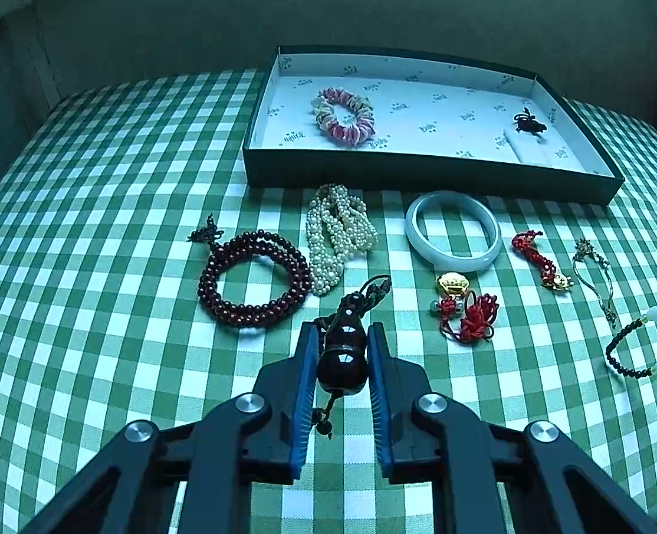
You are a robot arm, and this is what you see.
Q1. how far away is the dark gourd pendant at pixel [342, 357] from the checked tablecloth at pixel [108, 337]
Answer in m. No need to be exact.
A1. 0.16 m

Q2. Is the dark gourd pendant at pixel [342, 357] located more distant from the camera compared to the checked tablecloth at pixel [108, 337]? (yes/no)
A2. no

Q3. If you measured from the camera, would the surface at [584, 131] or the surface at [505, 231] be closer?
A3. the surface at [505, 231]

Q4. What depth would a depth sensor at the camera report for the surface at [91, 38]? Answer in m. No need to be exact.
A4. 0.45 m

